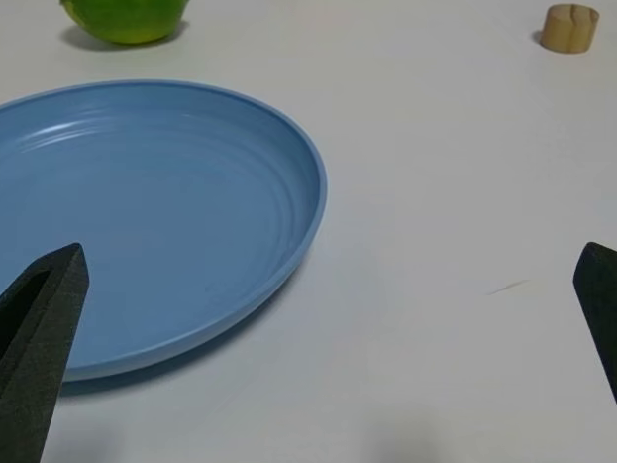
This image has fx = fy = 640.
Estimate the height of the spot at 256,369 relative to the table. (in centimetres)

0.0 cm.

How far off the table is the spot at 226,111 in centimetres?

2.1 cm.

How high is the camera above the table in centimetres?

18.4 cm.

